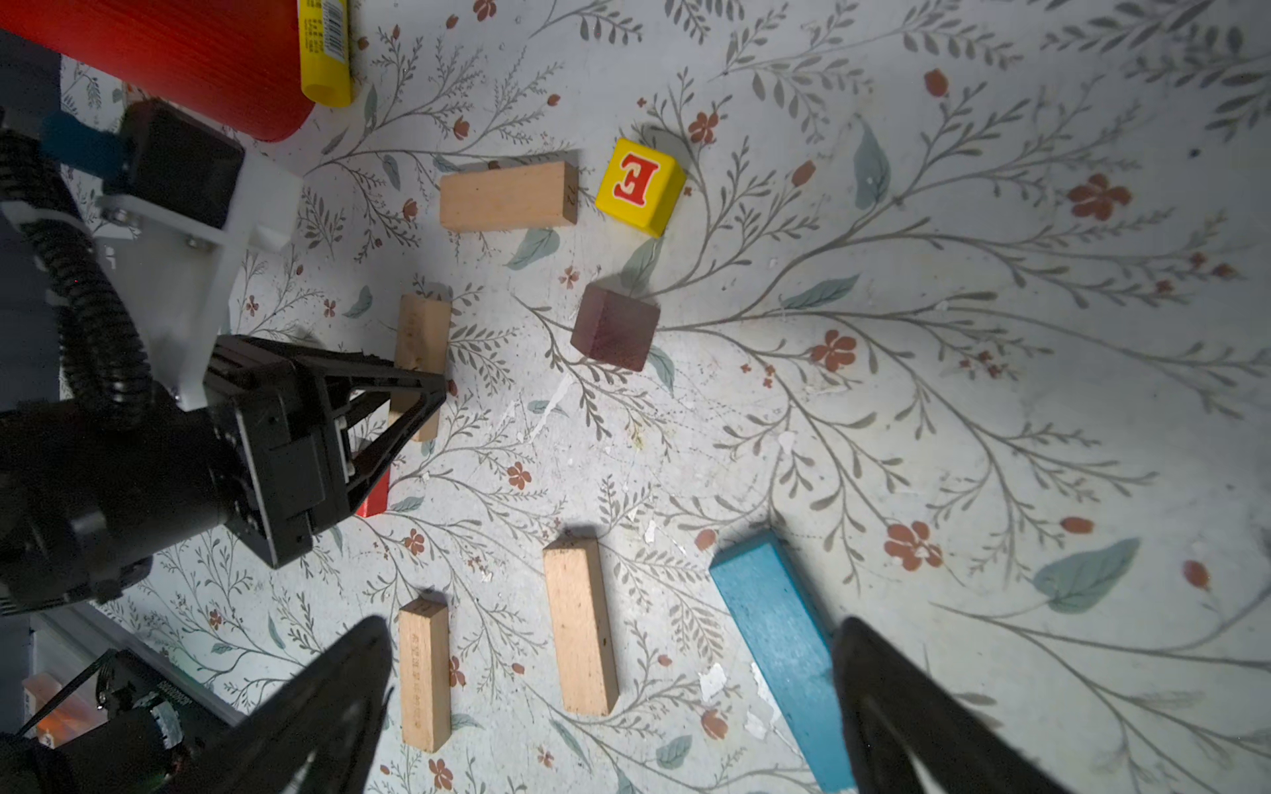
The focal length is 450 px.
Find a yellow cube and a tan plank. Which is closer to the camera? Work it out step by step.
Yellow cube: at (642, 183), depth ≈ 18.8 cm
Tan plank: at (571, 558), depth ≈ 21.5 cm
Depths: 18.8 < 21.5
Closer: yellow cube
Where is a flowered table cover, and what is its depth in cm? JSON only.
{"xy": [950, 378], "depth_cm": 16.5}
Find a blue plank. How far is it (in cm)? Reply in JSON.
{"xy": [765, 597], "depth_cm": 18.0}
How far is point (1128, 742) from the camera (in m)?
0.15
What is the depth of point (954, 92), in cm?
16.1
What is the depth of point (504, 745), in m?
0.25
